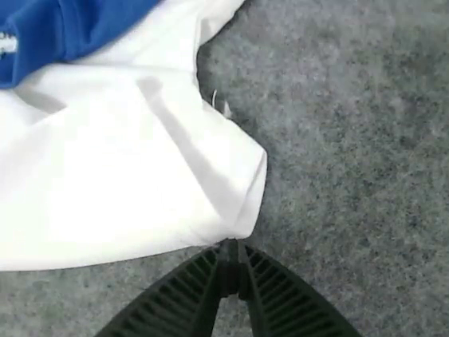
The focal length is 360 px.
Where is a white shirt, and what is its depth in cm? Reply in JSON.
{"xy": [119, 183], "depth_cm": 12.9}
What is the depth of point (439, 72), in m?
0.145
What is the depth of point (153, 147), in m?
0.131
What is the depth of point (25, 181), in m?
0.128
